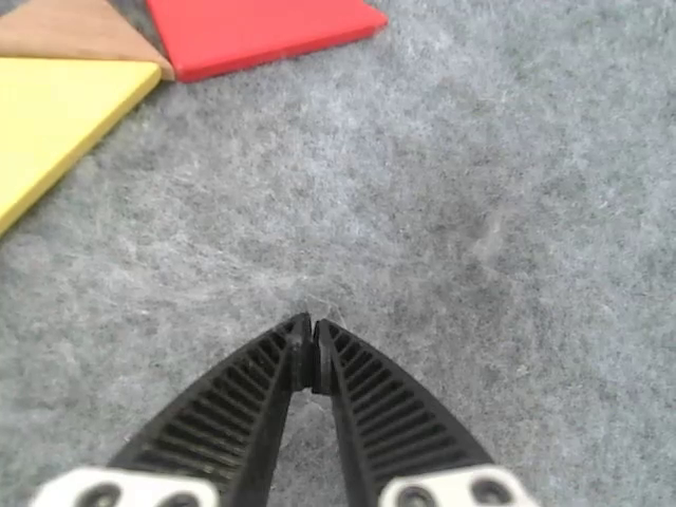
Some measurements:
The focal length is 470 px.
Operator: Work out how far the spot at [405, 404] is from the camera's viewpoint. Round it.
Robot: 0.09 meters
Operator: camera distance: the spot at [430, 297] less than the spot at [22, 242]?
Robot: no
Operator: From this vantage point, how far off is the spot at [333, 490]? Round it.
Robot: 0.14 meters
Operator: Tell me the distance between the spot at [22, 242] and the spot at [289, 315]. Round it.
Robot: 0.07 meters
Operator: In this picture, how far from the camera is the spot at [289, 315]? Round it.
Robot: 0.14 meters
